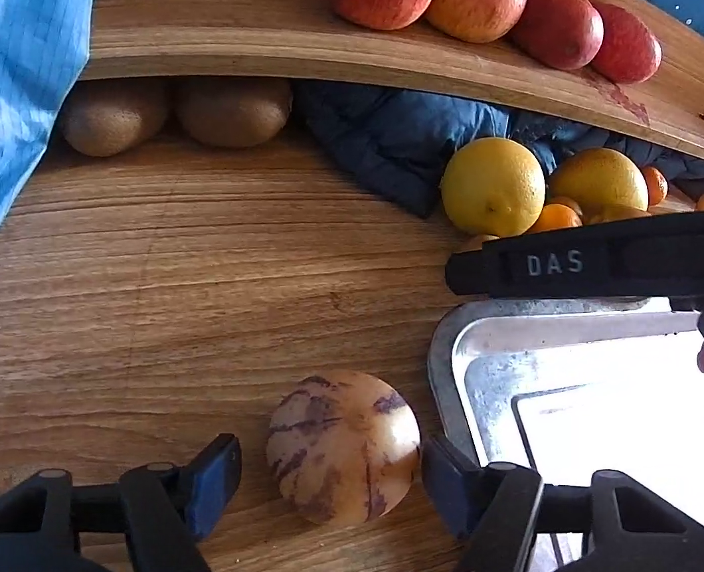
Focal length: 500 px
(1) Say which is more distant from the camera: pixel (347,232) or pixel (119,260).
Solution: pixel (347,232)
(2) which of pixel (436,99) and pixel (154,223) does the camera see from farther away
Solution: pixel (436,99)
(3) How far back from the lens is pixel (127,287)?
Solution: 7.6in
(4) what is distance of pixel (370,266) to the camera
Solution: 9.3in
